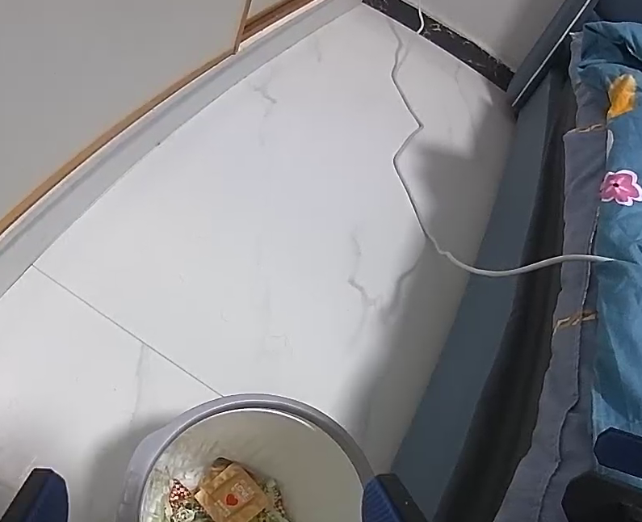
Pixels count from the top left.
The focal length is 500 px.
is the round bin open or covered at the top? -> open at the top
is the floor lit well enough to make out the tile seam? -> yes, it's bright with some soft shadows
i need the depth for the brown wrapper at pixel (231, 498)
Answer in millimetres. Tell me briefly. -> That's 480 millimetres.
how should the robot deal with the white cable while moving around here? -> go around it, don't snag or pull it
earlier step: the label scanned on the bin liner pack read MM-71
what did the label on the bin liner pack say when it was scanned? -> the label on the bin liner pack read MM-71.
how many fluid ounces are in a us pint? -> 16 fluid ounces
Next, the distance between the white round trash bin at pixel (316, 450) and pixel (99, 222). Answer in millimetres. Tell me briefly. -> Around 462 millimetres, point to point.
